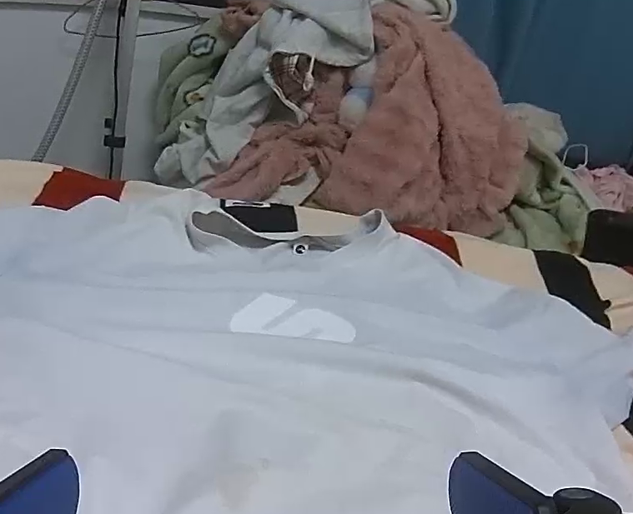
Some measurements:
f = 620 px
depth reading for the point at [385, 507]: 332 mm.
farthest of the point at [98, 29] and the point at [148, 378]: The point at [98, 29].
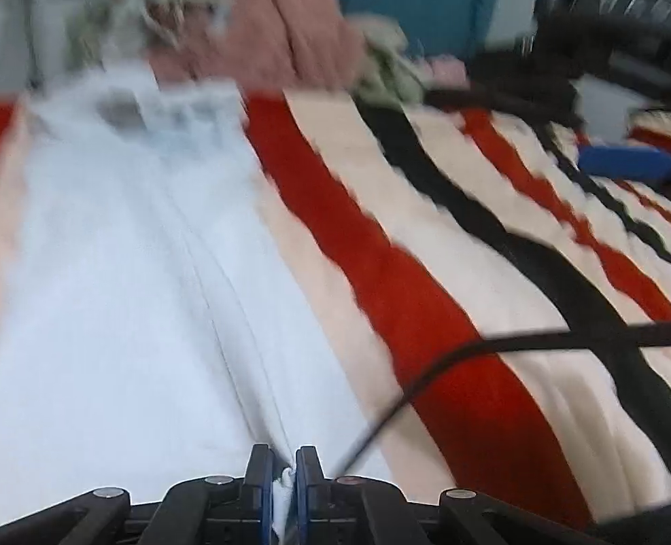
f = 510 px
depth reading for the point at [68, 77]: 1408 mm.
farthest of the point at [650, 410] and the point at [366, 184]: The point at [366, 184].
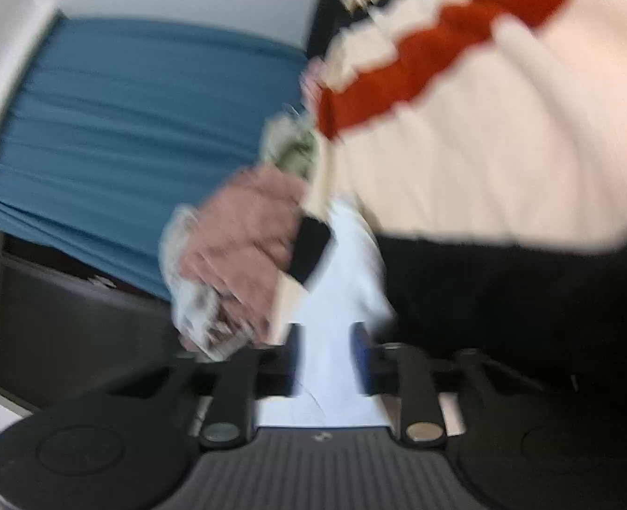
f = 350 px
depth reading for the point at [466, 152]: 152 mm.
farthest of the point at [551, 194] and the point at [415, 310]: The point at [415, 310].
